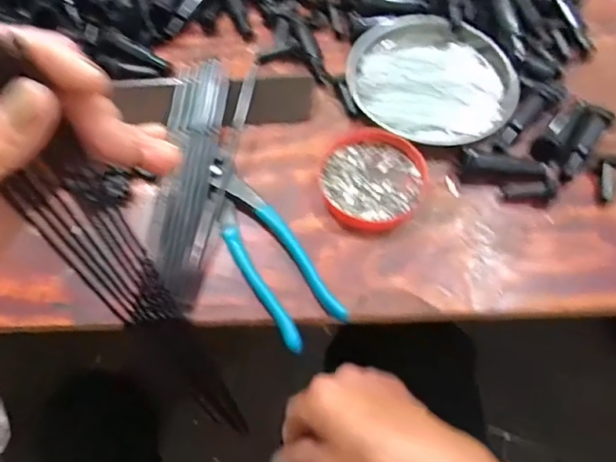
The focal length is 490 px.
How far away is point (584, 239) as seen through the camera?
0.367 m

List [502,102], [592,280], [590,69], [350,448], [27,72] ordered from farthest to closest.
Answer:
[590,69]
[502,102]
[592,280]
[350,448]
[27,72]

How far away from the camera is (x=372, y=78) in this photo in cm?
42.9

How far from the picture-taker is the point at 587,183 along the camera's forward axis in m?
0.383

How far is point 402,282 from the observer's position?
351 mm

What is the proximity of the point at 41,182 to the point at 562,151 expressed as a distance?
1.192 ft

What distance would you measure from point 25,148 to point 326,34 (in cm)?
34.9

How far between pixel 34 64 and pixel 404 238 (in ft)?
0.883

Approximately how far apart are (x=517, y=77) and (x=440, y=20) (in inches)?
3.42

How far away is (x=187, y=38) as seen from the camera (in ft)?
1.509

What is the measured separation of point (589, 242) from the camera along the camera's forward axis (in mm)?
366

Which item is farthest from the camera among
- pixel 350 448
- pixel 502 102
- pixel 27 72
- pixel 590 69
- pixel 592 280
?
pixel 590 69

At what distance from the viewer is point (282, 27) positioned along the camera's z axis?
455 mm

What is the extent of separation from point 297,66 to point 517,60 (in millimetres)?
190

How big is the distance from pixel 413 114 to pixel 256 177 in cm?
14.1

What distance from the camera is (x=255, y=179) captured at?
0.393m

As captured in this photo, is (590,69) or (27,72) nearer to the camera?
(27,72)

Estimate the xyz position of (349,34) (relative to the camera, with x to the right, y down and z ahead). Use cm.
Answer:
(3.8, -18.2, 45.4)

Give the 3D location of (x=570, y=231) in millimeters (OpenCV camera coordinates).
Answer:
(196, 1, 372)

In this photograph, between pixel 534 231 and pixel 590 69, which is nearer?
pixel 534 231

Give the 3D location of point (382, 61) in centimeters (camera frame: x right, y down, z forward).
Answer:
(6.6, -15.1, 43.8)

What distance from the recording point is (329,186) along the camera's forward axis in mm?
382

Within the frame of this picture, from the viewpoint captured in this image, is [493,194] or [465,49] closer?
[493,194]
